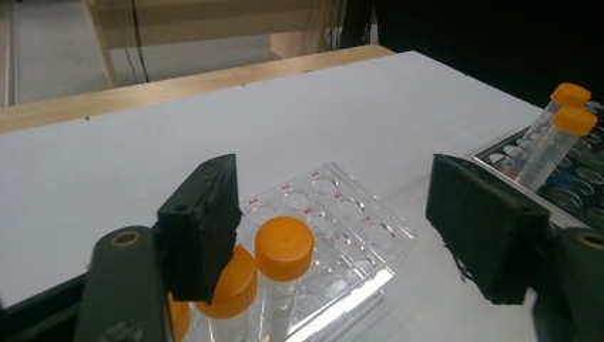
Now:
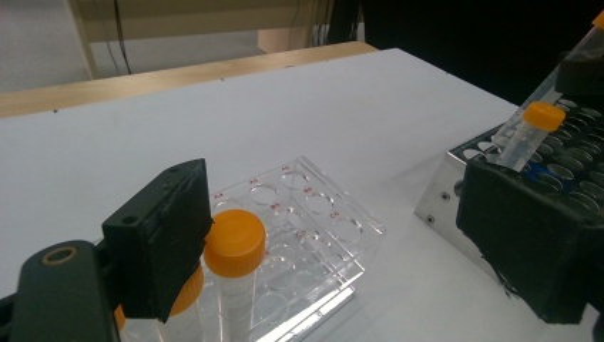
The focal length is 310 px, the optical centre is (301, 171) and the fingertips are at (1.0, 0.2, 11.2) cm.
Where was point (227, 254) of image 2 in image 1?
[277, 258]
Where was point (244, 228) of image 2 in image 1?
[294, 235]
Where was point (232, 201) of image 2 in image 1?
[266, 206]
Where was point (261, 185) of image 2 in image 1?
[292, 191]
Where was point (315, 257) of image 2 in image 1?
[344, 261]
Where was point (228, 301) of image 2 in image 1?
[274, 303]
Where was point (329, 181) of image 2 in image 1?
[359, 186]
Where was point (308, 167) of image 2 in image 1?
[337, 172]
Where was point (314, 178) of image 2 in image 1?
[343, 184]
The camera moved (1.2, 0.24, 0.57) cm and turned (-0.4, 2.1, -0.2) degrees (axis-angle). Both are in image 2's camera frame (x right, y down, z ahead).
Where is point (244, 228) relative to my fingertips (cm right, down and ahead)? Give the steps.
Same point in image 1: (294, 235)
Lens distortion: small
Corrected for the turn = (294, 235) rotated by (0.4, -2.1, 0.2) degrees = (282, 233)
Parallax in x = 282 − 244 = 38 px
Pixels from centre = 282 − 301 = -19 px
Depth = (focal length × move right − pixels from centre × move ahead) ÷ parallax = (310 × 1.2 − (-19) × 0.57) ÷ 38 = (372 − (-10.83)) ÷ 38 = 382.83 ÷ 38 = 10.1 cm
Right of the camera = (x − centre x) × depth ÷ focal length = (244 − 301) × 10.1 ÷ 310 = -1.9 cm
Down from the camera = (y − centre y) × depth ÷ focal length = (228 − 171) × 10.1 ÷ 310 = 1.9 cm
Offset = (right, down, depth) − fingertips = (-1.9, 1.9, 10.1) − (1.0, 0.2, 11.2) = (-2.9, 1.7, -1.1) cm
Would closing now pinch that exact spot? maybe
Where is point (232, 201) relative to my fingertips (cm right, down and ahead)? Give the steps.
Same point in image 1: (266, 206)
Lens distortion: small
Corrected for the turn = (266, 206) rotated by (0.4, -2.1, 0.2) degrees = (254, 204)
Parallax in x = 254 − 232 = 22 px
Pixels from centre = 254 − 301 = -47 px
Depth = (focal length × move right − pixels from centre × move ahead) ÷ parallax = (310 × 1.2 − (-47) × 0.57) ÷ 22 = (372 − (-26.79)) ÷ 22 = 398.79 ÷ 22 = 18.1 cm
Right of the camera = (x − centre x) × depth ÷ focal length = (232 − 301) × 18.1 ÷ 310 = -4.0 cm
Down from the camera = (y − centre y) × depth ÷ focal length = (201 − 171) × 18.1 ÷ 310 = 1.8 cm
Offset = (right, down, depth) − fingertips = (-4.0, 1.8, 18.1) − (1.0, 0.2, 11.2) = (-5.0, 1.6, 6.9) cm
Would closing now pinch that exact spot? no
